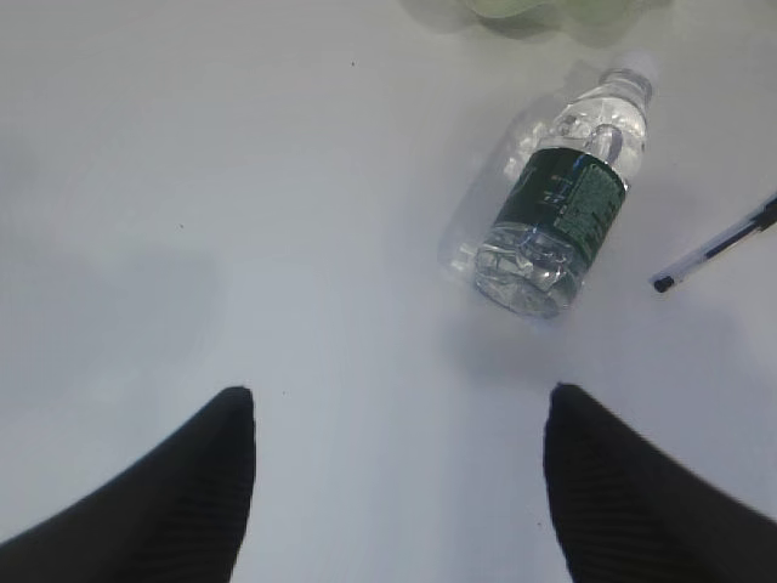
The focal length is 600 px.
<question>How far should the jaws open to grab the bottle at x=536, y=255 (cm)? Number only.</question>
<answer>6</answer>
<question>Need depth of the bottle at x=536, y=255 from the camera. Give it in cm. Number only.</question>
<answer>31</answer>
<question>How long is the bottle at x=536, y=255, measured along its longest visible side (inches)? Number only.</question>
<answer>7</answer>
